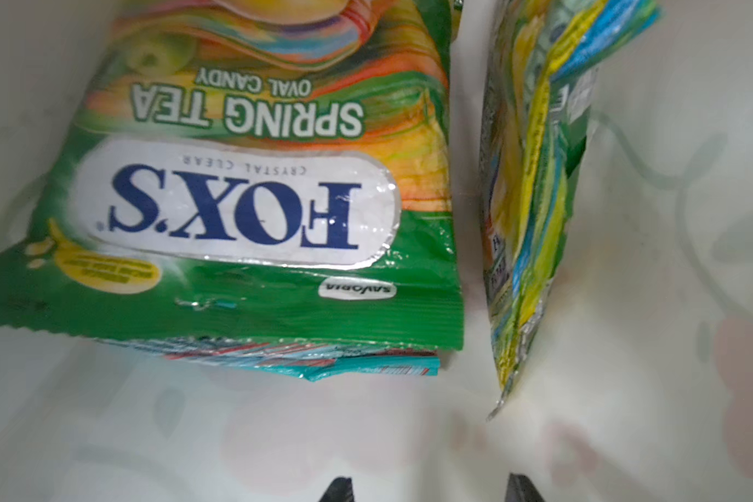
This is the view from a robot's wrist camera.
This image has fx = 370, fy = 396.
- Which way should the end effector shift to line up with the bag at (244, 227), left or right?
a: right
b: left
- b
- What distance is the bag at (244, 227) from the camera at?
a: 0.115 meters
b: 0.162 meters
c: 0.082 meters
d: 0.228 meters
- a
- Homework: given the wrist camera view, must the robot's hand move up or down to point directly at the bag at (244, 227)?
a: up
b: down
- a
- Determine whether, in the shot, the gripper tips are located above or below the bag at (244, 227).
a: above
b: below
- b
